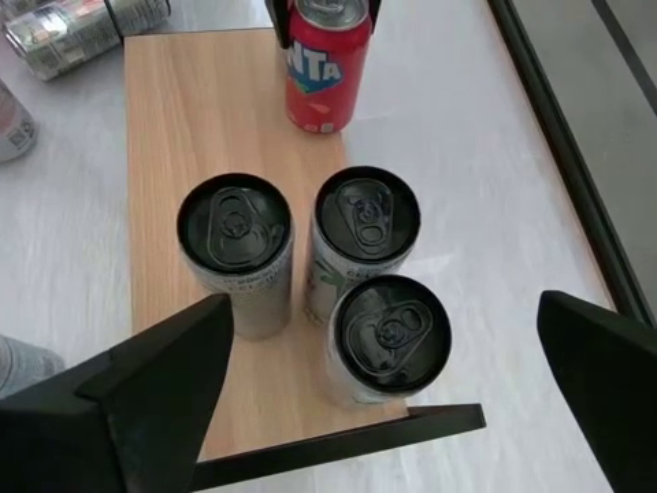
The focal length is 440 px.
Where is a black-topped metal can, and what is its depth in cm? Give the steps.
Pixel: (389, 337)
Endpoints: (327, 340), (451, 340)
Size in pixels = 451 - 327 = 124 px
Real size ~ 5.6 cm
Distance from the camera = focal length * real size / size in pixels = 440 * 5.6 / 124 = 19.9 cm
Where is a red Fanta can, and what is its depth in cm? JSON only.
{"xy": [331, 25], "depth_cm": 31.2}
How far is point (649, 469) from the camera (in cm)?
7.6
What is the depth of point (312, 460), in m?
0.198
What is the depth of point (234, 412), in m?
0.323
